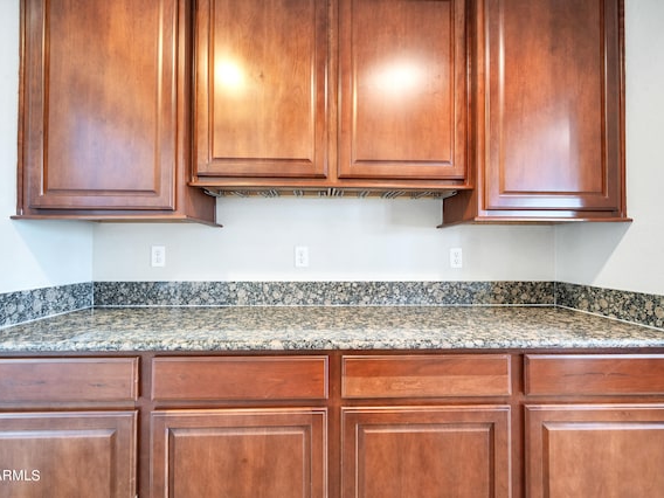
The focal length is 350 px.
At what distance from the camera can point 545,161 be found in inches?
54.9

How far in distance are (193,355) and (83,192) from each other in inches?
30.8

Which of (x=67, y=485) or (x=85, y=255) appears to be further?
(x=85, y=255)

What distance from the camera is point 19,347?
1.12 m

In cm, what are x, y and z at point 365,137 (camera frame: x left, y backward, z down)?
(-13, -140, -45)

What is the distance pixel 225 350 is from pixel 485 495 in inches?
39.5

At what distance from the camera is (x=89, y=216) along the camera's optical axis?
53.7 inches

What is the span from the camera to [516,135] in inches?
54.4

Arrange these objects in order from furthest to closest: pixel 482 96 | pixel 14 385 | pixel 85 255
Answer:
pixel 85 255
pixel 482 96
pixel 14 385

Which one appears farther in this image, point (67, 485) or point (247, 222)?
point (247, 222)

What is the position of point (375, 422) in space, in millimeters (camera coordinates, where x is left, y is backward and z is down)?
(-147, -1172, 582)

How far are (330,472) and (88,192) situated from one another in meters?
1.36

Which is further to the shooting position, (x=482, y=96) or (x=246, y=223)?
(x=246, y=223)

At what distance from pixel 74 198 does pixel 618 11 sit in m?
2.27

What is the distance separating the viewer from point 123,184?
4.43 ft

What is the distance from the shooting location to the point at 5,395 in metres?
1.12

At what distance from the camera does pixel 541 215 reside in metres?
1.40

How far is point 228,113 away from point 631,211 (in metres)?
1.64

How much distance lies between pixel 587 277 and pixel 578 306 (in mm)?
153

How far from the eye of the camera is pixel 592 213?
55.9 inches

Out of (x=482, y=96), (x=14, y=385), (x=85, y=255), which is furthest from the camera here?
(x=85, y=255)

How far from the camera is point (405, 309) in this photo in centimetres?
171

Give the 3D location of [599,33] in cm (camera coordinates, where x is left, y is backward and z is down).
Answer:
(-107, -140, -86)
